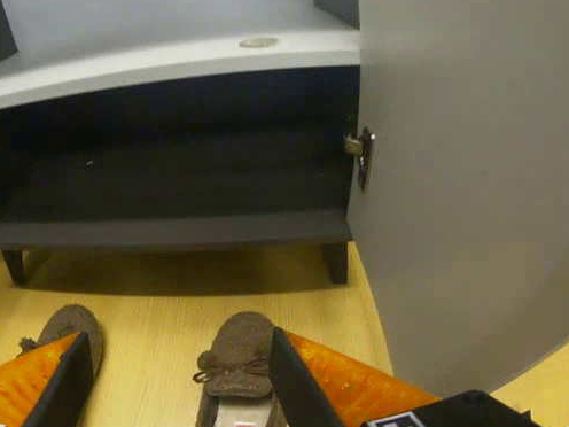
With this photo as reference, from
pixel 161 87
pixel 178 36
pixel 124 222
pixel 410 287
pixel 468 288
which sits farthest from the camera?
pixel 161 87

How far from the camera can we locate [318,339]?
0.42m

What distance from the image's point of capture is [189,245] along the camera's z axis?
37.6cm

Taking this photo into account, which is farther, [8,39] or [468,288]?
[8,39]

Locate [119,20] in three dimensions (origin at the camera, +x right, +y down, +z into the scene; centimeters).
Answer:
(-22.9, -33.3, 43.3)

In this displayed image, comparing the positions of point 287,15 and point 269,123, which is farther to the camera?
point 269,123

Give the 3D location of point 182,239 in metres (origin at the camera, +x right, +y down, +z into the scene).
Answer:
(-0.108, 0.032, 0.379)

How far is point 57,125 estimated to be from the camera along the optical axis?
0.50m

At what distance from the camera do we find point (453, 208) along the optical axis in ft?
0.64

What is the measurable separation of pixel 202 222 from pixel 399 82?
271 millimetres

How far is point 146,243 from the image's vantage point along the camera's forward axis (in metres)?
0.37

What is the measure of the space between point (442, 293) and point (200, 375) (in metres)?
0.28

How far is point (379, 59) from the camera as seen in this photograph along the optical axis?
24.2 centimetres

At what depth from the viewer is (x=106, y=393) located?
0.34 metres

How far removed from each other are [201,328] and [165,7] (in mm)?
511

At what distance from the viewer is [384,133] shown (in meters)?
0.27

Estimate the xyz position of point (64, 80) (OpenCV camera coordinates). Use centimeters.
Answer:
(-17.6, -12.6, 24.2)

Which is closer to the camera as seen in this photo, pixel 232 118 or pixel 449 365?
pixel 449 365

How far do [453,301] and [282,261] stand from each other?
33.4 cm

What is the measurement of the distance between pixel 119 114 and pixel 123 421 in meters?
0.50

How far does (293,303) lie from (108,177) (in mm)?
321

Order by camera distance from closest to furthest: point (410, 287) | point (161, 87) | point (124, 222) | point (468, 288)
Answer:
1. point (468, 288)
2. point (410, 287)
3. point (124, 222)
4. point (161, 87)

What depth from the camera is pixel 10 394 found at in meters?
0.07
